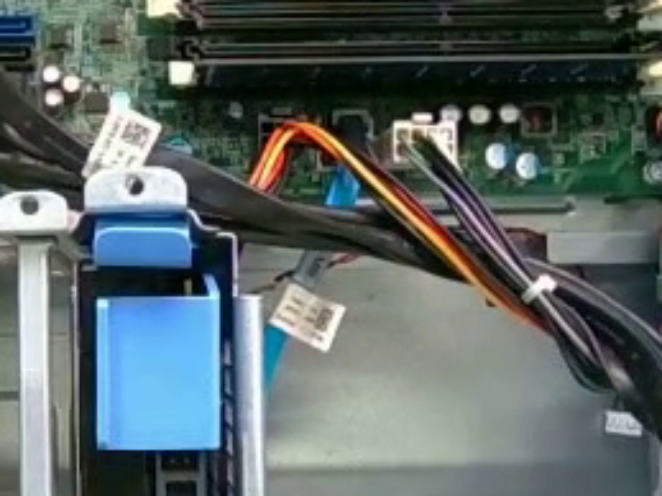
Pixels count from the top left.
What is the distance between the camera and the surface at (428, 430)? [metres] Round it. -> 0.34 m
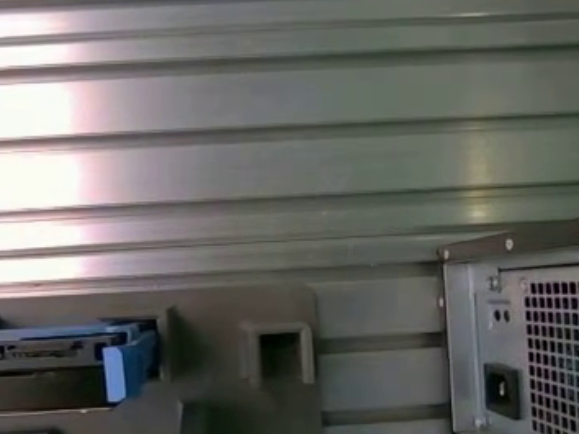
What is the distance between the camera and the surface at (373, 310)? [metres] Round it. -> 0.36 m
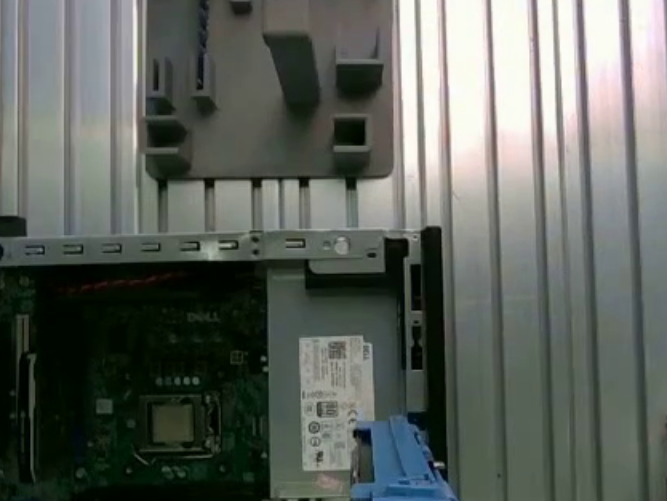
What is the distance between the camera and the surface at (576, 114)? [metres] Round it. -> 0.54 m
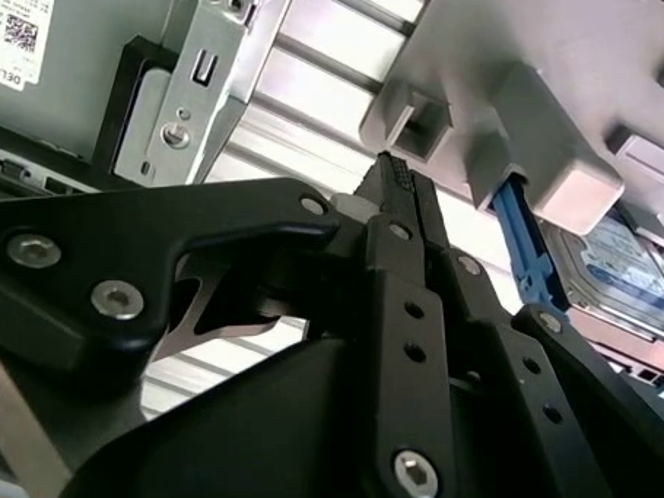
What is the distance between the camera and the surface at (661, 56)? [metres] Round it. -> 0.32 m
